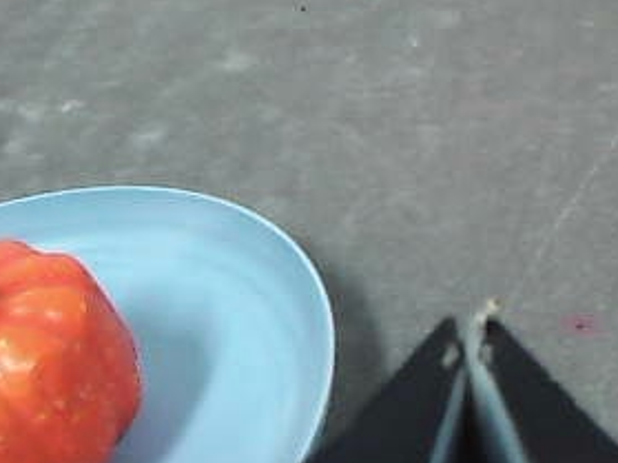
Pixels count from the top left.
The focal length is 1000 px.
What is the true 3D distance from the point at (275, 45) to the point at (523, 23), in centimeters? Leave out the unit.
11.9

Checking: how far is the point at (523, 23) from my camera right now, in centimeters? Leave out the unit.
44.6

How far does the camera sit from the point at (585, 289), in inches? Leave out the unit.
11.9

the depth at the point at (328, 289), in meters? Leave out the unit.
0.333

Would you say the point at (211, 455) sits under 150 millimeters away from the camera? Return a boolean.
False

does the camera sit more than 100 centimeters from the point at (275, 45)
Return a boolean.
False

